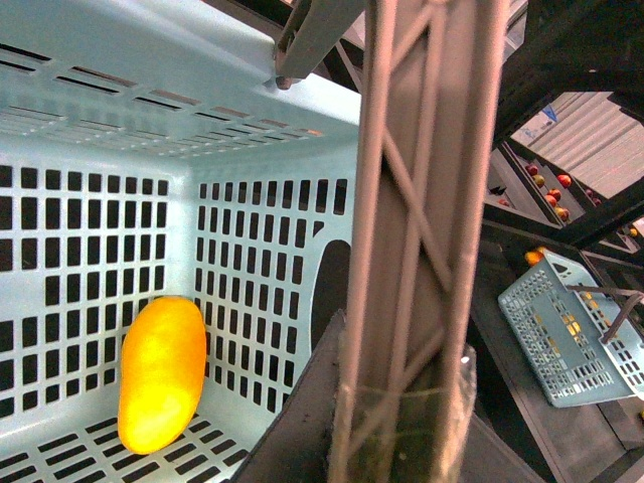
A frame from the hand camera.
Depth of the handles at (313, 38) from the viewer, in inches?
5 in
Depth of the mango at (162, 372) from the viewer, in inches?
11 in
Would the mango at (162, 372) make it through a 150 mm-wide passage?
yes
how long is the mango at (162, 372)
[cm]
11 cm
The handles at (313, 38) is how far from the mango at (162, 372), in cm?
26 cm
